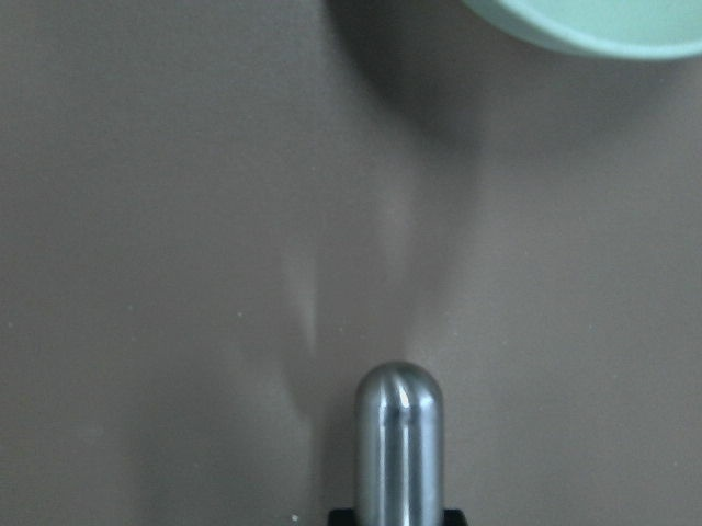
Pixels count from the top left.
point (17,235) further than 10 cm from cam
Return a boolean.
true

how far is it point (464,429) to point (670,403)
approximately 8.7 cm

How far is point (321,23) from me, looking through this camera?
approximately 16.4 cm

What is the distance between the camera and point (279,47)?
approximately 16.4 cm

